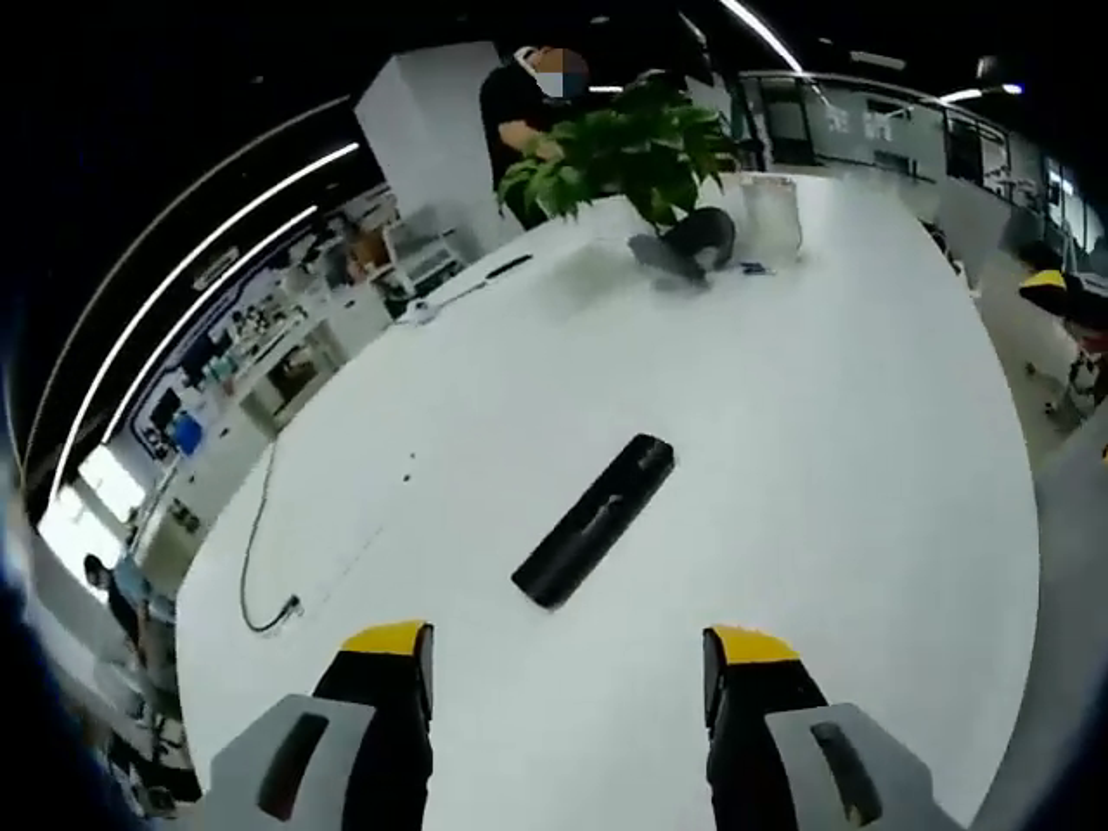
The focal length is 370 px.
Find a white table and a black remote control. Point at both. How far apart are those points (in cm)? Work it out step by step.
White table: at (831, 433), depth ~ 23.8 cm
Black remote control: at (594, 520), depth ~ 25.1 cm
Offset in the image plane ~ 20.0 cm
Depth offset = 25.1 - 23.8 = 1.3 cm
Distance = sqrt(offset in the image plane**2 + depth offset**2) = sqrt(20.0**2 + 1.3**2) = 20.0 cm
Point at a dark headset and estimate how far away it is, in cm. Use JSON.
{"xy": [688, 243], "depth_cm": 47.1}
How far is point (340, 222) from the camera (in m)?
3.72
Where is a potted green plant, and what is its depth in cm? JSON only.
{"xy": [632, 153], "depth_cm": 37.6}
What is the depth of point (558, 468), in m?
0.31
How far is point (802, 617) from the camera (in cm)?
16.8
